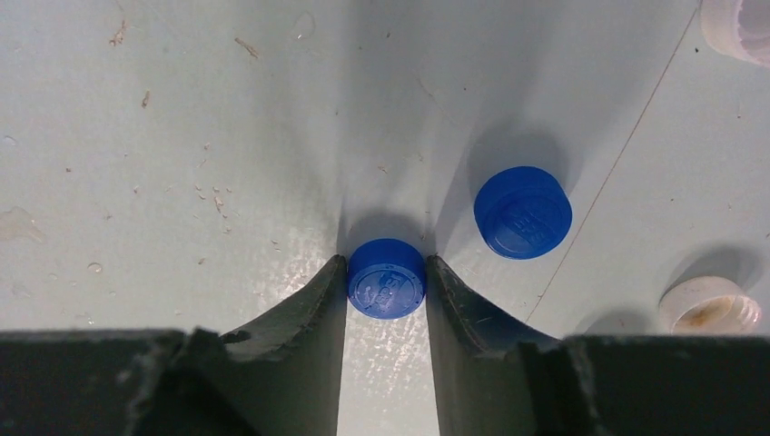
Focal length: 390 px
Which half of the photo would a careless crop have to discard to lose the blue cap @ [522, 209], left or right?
right
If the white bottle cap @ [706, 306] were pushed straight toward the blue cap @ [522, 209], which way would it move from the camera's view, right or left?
left
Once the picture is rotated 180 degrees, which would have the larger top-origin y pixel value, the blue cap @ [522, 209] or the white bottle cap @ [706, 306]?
the blue cap
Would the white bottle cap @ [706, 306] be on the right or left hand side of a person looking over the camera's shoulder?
right
